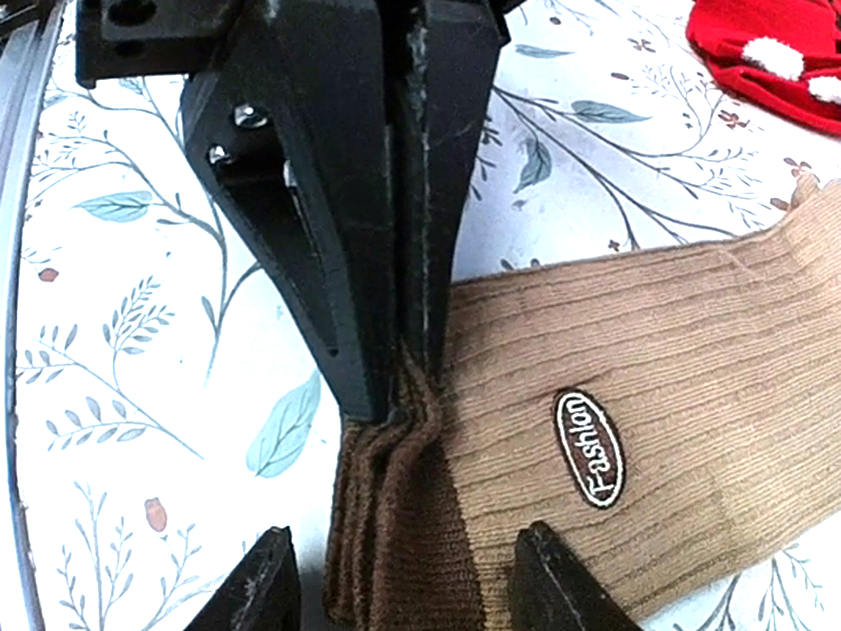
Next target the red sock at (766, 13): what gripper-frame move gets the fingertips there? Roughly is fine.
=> 18 cm right, 12 cm up, 18 cm forward.
